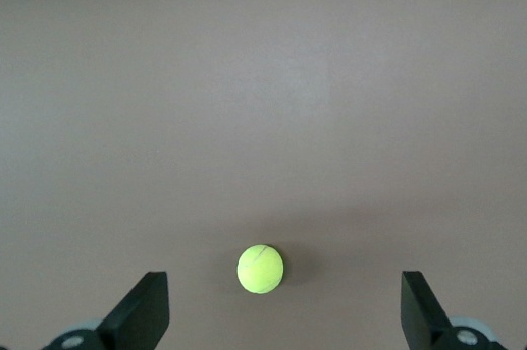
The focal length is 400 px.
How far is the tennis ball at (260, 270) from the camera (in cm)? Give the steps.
True span ≈ 6.5 cm
Edges: (260, 245), (260, 293)
Apparent span = 293 − 245 = 48 px
Depth = focal length × true span ÷ apparent span = 400 × 6.5 ÷ 48 = 54.2 cm
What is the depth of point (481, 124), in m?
0.583
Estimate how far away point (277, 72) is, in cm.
58.6
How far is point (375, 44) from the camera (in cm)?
58.5
